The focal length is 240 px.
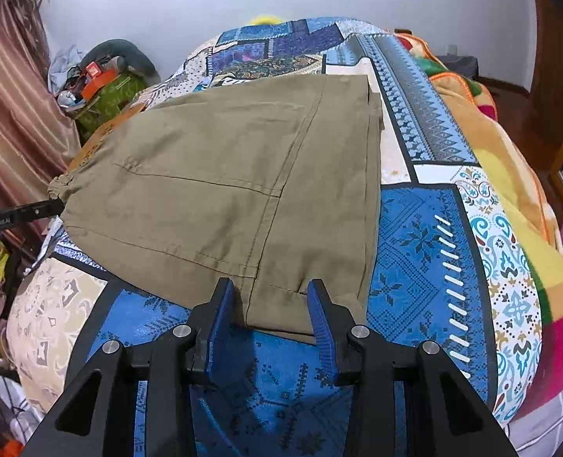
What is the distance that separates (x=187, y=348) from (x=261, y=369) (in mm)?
45

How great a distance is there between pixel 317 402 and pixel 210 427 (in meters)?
0.050

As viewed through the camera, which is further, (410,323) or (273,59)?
(273,59)

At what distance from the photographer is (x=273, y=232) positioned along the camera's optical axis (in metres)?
0.145

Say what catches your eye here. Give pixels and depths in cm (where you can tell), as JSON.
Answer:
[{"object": "pants", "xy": [229, 180], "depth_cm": 17.1}, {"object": "curtain", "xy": [3, 99]}, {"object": "colourful blanket", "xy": [510, 173]}]

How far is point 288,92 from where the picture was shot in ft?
0.882

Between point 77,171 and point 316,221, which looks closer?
point 316,221

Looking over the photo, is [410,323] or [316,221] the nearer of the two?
[410,323]

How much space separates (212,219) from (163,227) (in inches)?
1.33

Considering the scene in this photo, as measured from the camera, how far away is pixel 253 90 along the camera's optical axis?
270 millimetres

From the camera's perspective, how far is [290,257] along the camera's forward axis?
13.5 cm

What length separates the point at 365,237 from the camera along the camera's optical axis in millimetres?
149

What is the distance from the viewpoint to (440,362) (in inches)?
2.23

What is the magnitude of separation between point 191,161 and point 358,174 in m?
0.138

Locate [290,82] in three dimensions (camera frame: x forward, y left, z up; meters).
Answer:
(0.279, -0.014, 0.194)

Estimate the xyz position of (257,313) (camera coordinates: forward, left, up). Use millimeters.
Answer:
(115, 12, -42)

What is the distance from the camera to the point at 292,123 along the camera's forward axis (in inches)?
8.74

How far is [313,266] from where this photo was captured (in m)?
0.133
